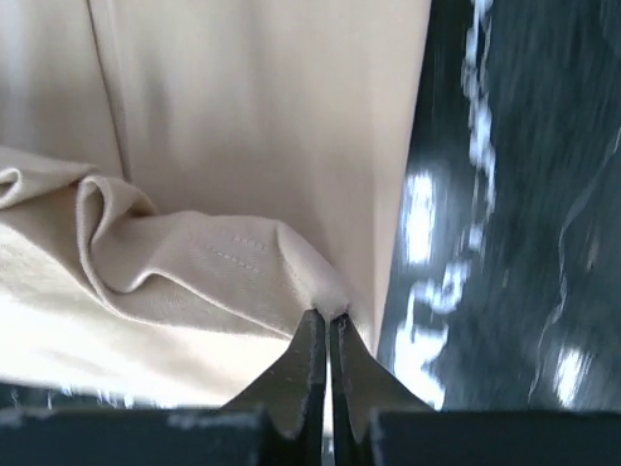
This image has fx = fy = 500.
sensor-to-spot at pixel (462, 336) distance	8.6 inches
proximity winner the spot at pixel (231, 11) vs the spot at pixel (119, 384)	the spot at pixel (231, 11)
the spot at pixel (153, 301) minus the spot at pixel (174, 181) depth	-1.2 inches
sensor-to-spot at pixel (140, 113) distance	7.3 inches
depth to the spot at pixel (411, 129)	6.9 inches
